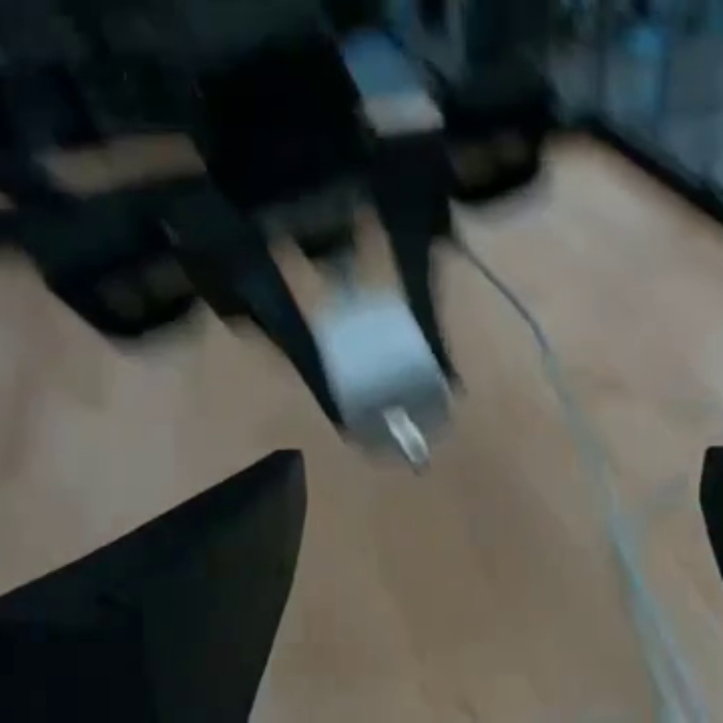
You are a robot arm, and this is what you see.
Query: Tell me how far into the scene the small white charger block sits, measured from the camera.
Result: 191 mm.
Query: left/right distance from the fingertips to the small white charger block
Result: Left 25 mm.
